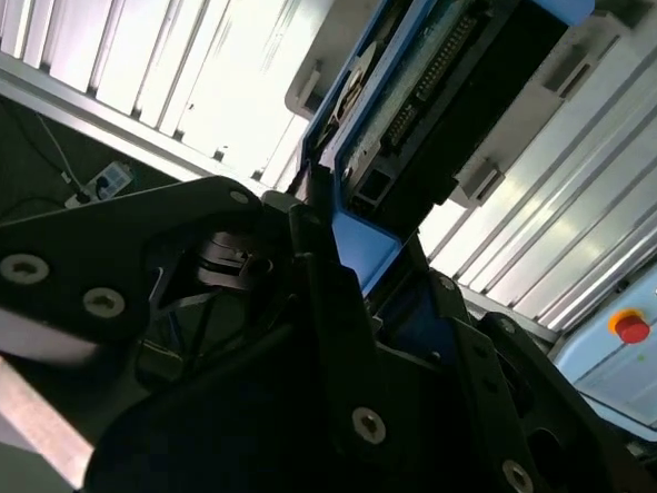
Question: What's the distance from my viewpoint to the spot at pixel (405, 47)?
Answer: Somewhere near 13.0 centimetres.

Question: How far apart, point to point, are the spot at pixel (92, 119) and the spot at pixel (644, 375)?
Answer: My estimate is 65.5 centimetres.

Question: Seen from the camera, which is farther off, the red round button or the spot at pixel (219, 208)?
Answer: My answer is the red round button.

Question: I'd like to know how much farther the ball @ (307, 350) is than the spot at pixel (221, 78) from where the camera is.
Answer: I can't see the ball here.

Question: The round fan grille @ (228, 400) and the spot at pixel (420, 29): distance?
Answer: I don't see any round fan grille in this image.

